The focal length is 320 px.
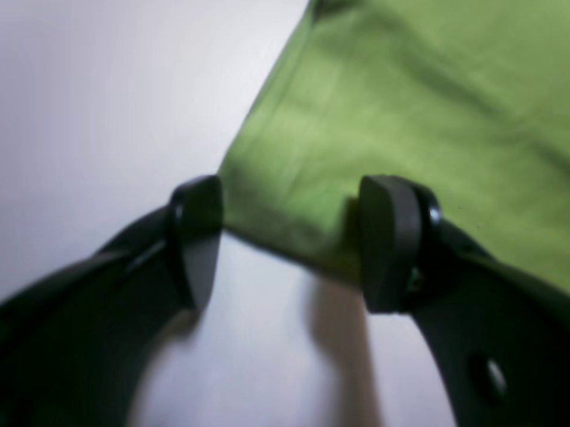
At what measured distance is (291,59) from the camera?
13.7 centimetres

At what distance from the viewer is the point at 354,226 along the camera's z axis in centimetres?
12.7

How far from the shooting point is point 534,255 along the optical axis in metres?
0.14

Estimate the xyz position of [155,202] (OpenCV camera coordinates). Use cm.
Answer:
(-4.8, -0.4, 12.3)

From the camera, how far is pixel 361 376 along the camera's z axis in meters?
0.12

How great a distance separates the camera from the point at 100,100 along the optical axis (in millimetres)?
128

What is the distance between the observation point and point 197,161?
127 millimetres

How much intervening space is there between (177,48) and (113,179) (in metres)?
0.06

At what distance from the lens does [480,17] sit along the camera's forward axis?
152mm

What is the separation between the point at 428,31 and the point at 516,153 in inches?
2.66

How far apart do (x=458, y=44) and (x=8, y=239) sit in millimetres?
202

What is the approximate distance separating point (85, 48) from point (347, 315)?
14.8 centimetres

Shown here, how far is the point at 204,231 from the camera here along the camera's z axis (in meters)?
0.10

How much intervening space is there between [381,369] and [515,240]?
0.266 ft

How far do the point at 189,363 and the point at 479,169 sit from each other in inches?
5.66

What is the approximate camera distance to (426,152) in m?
0.14

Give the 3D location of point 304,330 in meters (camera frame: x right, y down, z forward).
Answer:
(0.008, 0.044, 0.121)

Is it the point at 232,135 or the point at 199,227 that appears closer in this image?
the point at 199,227

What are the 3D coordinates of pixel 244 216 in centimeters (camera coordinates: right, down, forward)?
(-1.6, 0.1, 12.5)

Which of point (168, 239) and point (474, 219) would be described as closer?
point (168, 239)
